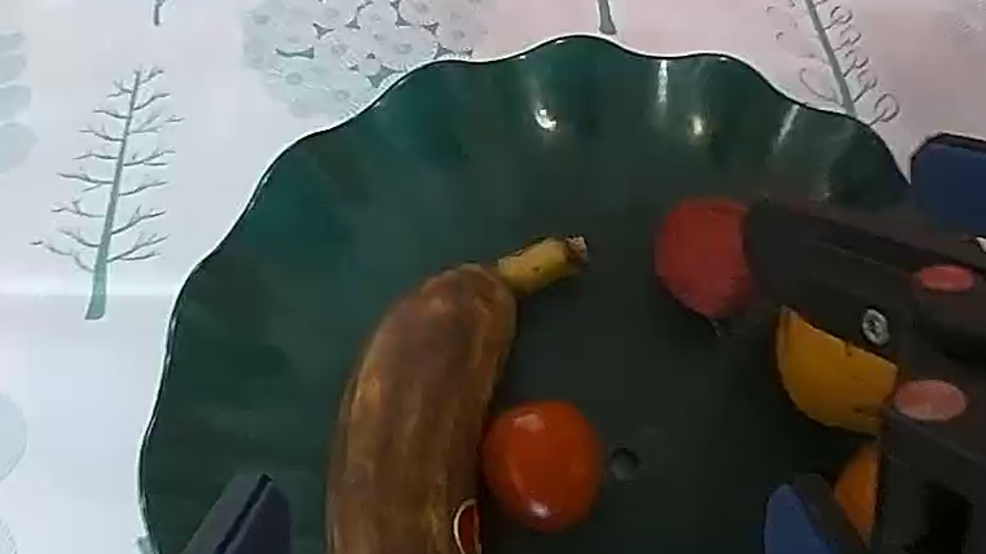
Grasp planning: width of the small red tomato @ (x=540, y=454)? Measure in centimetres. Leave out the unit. 2.8
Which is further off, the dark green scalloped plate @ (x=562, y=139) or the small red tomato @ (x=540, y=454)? dark green scalloped plate
